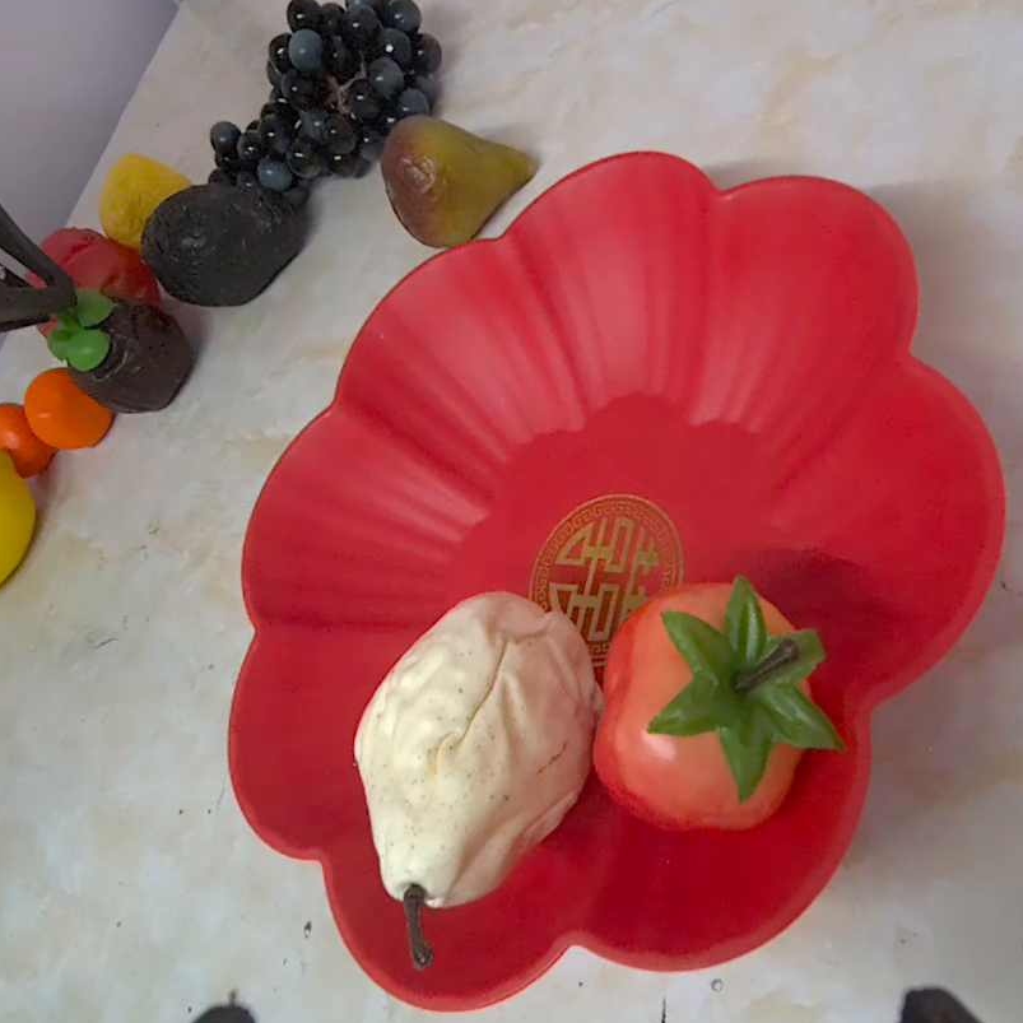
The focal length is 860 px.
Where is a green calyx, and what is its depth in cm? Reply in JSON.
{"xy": [748, 700], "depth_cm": 20.2}
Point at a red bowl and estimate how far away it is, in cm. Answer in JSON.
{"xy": [637, 396], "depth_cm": 32.3}
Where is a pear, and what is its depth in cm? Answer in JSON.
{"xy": [450, 173], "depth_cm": 37.6}
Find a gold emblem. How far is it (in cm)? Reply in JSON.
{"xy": [612, 556], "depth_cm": 30.3}
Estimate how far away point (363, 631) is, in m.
0.319
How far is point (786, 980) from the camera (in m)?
0.228
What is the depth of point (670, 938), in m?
0.200
